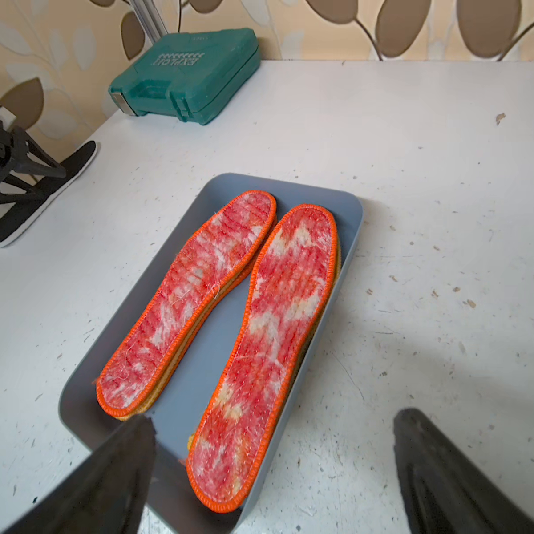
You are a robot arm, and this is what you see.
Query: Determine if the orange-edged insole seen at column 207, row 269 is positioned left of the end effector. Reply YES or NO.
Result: YES.
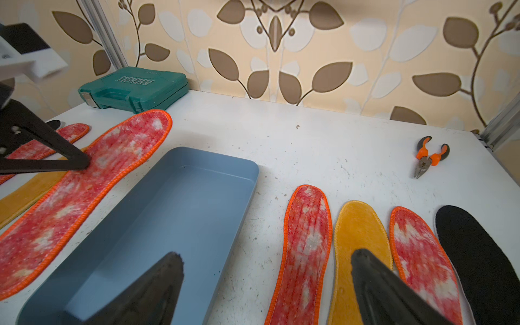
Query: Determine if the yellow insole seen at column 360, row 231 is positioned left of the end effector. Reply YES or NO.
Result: NO.
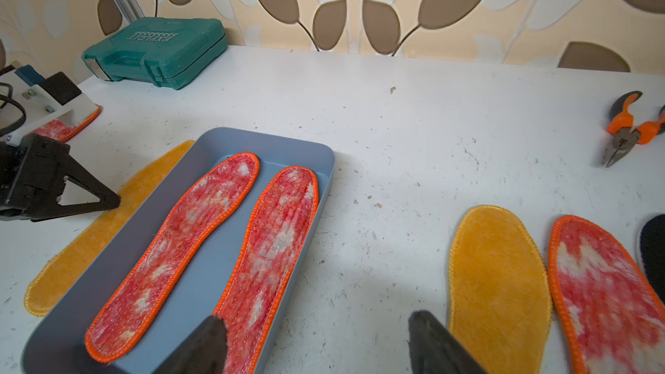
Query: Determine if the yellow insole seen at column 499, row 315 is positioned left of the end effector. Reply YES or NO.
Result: NO.
